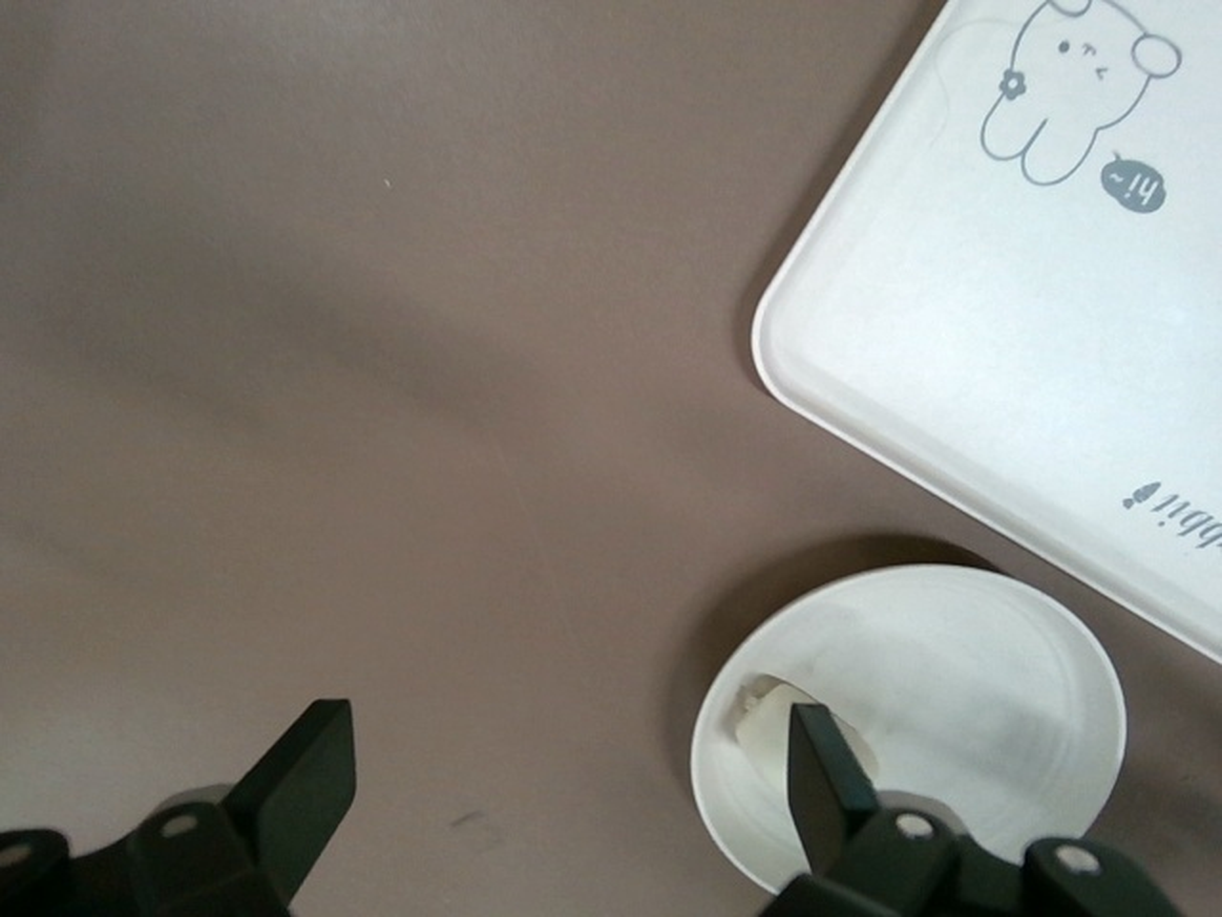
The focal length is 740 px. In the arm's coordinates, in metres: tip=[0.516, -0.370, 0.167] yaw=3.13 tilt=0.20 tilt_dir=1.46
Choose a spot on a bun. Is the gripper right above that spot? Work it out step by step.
Bun: pixel (758, 711)
Where the gripper would land: (601, 494)
Gap right in the image ≈ 0.073 m
Gap up in the image ≈ -0.107 m
Image right, in the arm's axes = (cos(yaw), sin(yaw)) = (cos(3.13), sin(3.13)) = (-1.000, 0.012)
Image up, in the arm's axes = (-sin(yaw), cos(yaw)) = (-0.012, -1.000)
Move = gap right × image right + gap up × image up = 0.073 × (-1.000, 0.012) + (-0.107) × (-0.012, -1.000) = (-0.072, 0.108) m
Target = tip + move = (0.516, -0.370) + (-0.072, 0.108) = (0.444, -0.262) m
Length of the move = √((-0.072)² + 0.108²) = 0.130 m
Lined up (within 0.02 m)? 0.130 ≥ 0.02, so no
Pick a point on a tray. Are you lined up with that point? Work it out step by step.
Tray: pixel (993, 325)
Where the gripper would land: (601, 494)
Gap right in the image ≈ 0.163 m
Gap up in the image ≈ 0.074 m
Image right, in the arm's axes = (cos(yaw), sin(yaw)) = (cos(3.13), sin(3.13)) = (-1.000, 0.012)
Image up, in the arm's axes = (-sin(yaw), cos(yaw)) = (-0.012, -1.000)
Move = gap right × image right + gap up × image up = 0.163 × (-1.000, 0.012) + 0.074 × (-0.012, -1.000) = (-0.164, -0.072) m
Target = tip + move = (0.516, -0.370) + (-0.164, -0.072) = (0.352, -0.442) m
Length of the move = √((-0.164)² + (-0.072)²) = 0.179 m
Lined up (within 0.02 m)? 0.179 ≥ 0.02, so no
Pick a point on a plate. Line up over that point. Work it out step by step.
Plate: pixel (974, 709)
Where the gripper would land: (601, 494)
Gap right in the image ≈ 0.180 m
Gap up in the image ≈ -0.113 m
Image right, in the arm's axes = (cos(yaw), sin(yaw)) = (cos(3.13), sin(3.13)) = (-1.000, 0.012)
Image up, in the arm's axes = (-sin(yaw), cos(yaw)) = (-0.012, -1.000)
Move = gap right × image right + gap up × image up = 0.180 × (-1.000, 0.012) + (-0.113) × (-0.012, -1.000) = (-0.179, 0.115) m
Target = tip + move = (0.516, -0.370) + (-0.179, 0.115) = (0.337, -0.255) m
Length of the move = √((-0.179)² + 0.115²) = 0.213 m
Lined up to begin with (within 0.02 m)? 0.213 ≥ 0.02, so no
